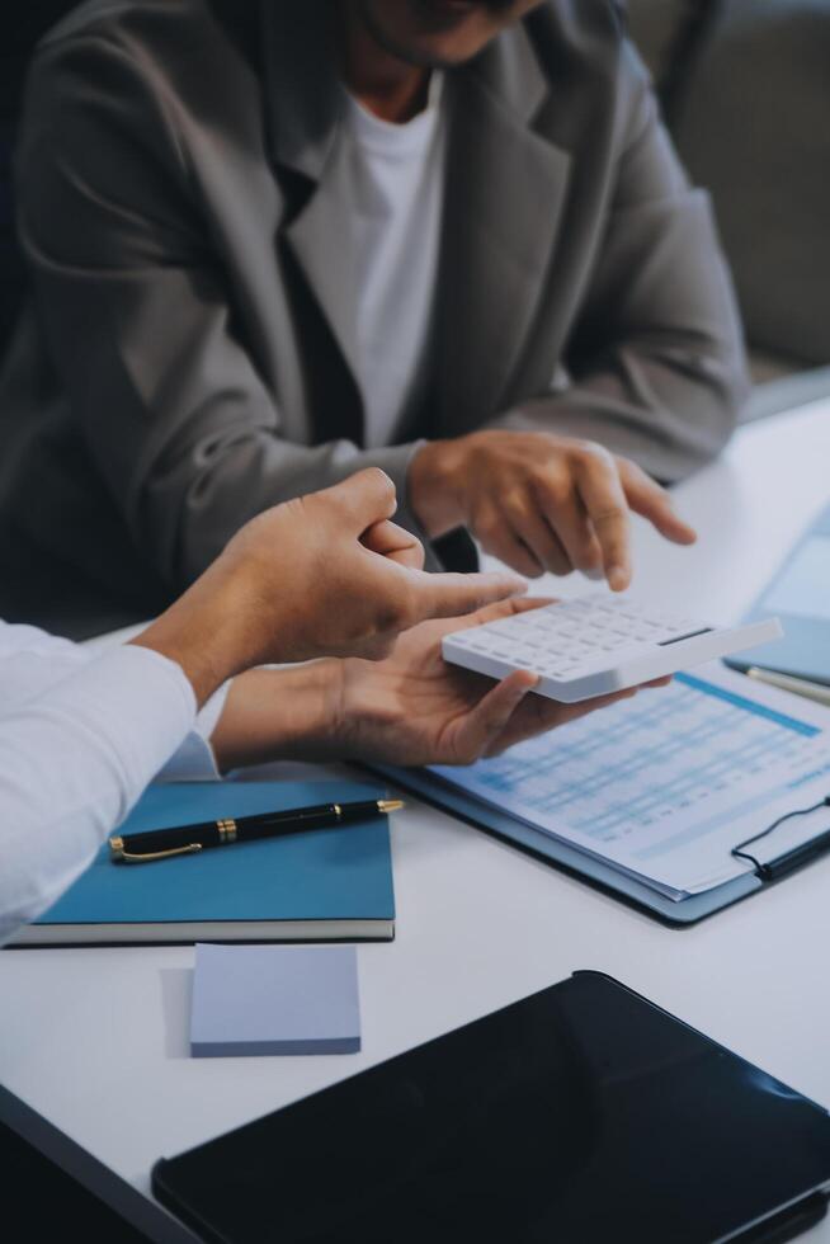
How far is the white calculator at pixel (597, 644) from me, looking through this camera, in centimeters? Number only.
106.5
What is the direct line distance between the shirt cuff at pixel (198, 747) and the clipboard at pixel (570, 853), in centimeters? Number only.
18.7
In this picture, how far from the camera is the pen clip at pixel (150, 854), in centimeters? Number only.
100.4
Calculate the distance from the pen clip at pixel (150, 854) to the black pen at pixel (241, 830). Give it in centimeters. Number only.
4.4
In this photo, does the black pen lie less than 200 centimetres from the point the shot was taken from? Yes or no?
Yes
